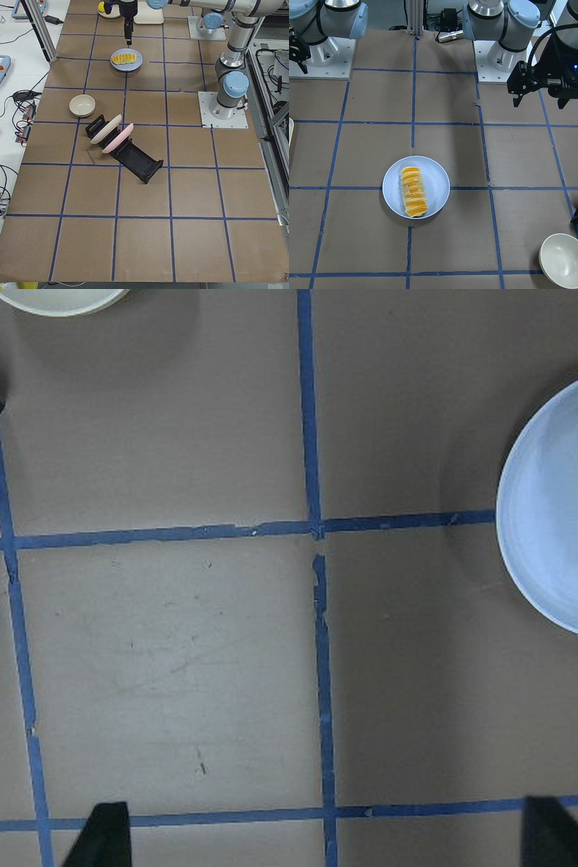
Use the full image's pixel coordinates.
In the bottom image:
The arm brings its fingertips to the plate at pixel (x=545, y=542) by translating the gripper 19 centimetres to the right, 5 centimetres up and 34 centimetres forward.
